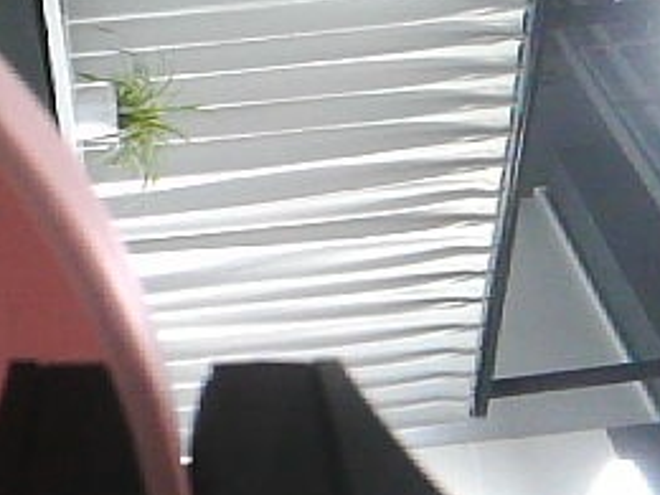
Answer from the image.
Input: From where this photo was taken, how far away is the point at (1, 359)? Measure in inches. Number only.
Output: 6.0
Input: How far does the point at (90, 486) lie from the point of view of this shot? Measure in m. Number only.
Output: 0.099
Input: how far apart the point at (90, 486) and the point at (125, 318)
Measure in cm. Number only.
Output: 1.3
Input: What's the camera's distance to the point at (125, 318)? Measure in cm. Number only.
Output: 10.1
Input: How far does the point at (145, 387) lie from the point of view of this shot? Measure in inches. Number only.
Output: 4.0
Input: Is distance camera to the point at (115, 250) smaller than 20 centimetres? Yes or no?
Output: yes
